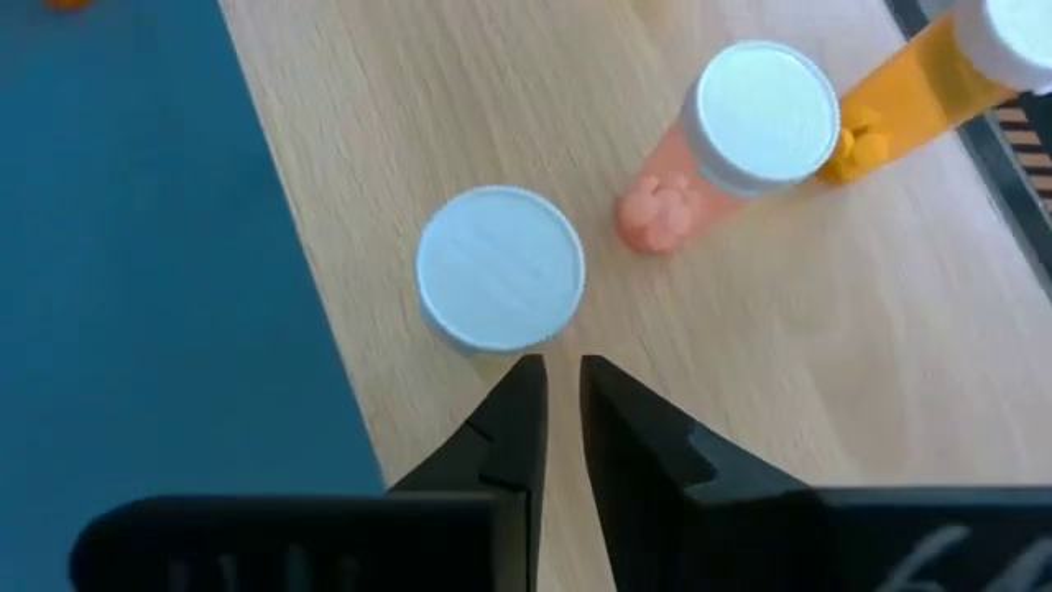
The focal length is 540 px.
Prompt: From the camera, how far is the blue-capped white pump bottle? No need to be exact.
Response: No blue-capped white pump bottle in view

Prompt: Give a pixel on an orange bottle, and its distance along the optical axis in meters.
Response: x=921, y=91, 0.12 meters

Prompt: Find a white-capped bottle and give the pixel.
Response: x=500, y=268

